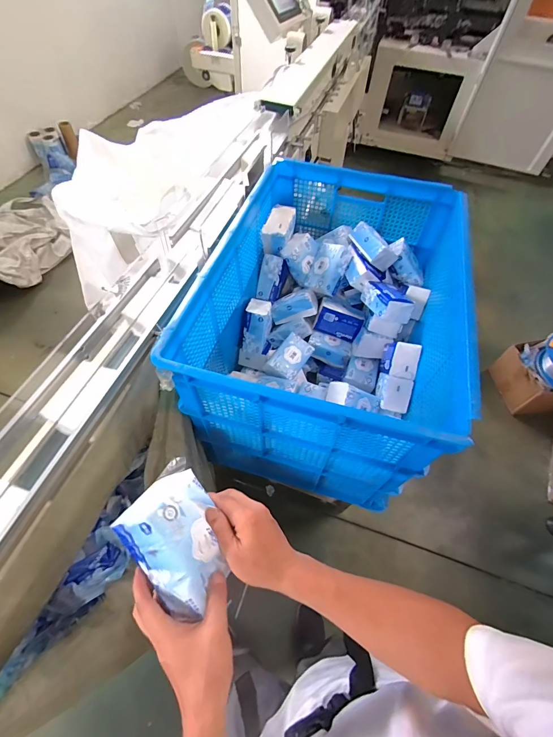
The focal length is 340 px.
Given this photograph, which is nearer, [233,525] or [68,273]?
[233,525]

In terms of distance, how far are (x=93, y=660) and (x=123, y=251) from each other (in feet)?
4.099

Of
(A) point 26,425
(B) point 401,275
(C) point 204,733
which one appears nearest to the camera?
(C) point 204,733

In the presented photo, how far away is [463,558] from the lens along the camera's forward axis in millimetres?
1475

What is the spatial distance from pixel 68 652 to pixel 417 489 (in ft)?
4.256

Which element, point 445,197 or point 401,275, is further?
point 401,275

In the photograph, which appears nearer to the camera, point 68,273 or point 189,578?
point 189,578

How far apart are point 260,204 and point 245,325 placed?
0.348 m

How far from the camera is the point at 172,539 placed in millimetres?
355

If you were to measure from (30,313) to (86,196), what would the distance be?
120.6cm

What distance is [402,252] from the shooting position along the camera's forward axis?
3.555 feet

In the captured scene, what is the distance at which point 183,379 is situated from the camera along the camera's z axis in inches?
23.76

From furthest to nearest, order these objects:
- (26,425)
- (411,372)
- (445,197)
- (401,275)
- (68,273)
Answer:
(68,273) > (401,275) > (445,197) > (411,372) > (26,425)

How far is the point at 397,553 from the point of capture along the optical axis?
1396 millimetres

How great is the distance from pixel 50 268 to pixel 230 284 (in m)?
2.196

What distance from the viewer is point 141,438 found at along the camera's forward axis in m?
0.799

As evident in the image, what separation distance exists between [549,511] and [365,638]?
1823mm

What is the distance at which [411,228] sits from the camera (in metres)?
1.114

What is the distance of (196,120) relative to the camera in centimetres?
207.6

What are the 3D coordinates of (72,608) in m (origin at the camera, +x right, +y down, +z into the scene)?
(-0.413, 0.485, 0.679)

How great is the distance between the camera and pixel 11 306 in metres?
2.132

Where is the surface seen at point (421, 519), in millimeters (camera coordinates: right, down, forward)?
(627, 652, 1452)

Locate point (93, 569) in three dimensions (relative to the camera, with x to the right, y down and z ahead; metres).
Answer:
(-0.404, 0.444, 0.739)
